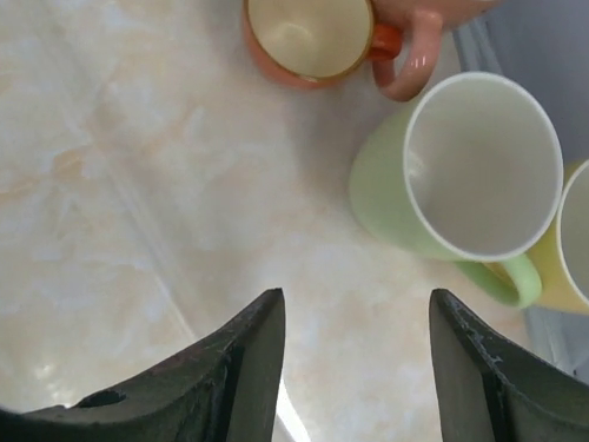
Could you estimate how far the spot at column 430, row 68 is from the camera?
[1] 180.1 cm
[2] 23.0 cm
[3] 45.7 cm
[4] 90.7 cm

[2]

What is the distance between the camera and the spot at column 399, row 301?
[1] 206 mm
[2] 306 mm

[2]

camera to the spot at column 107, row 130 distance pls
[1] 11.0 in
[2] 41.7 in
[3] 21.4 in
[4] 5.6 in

[1]

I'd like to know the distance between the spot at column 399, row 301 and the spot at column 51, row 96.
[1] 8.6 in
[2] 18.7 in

[1]

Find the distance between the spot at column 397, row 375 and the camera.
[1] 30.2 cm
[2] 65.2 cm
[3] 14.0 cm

[1]

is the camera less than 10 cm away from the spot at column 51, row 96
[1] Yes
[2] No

[2]

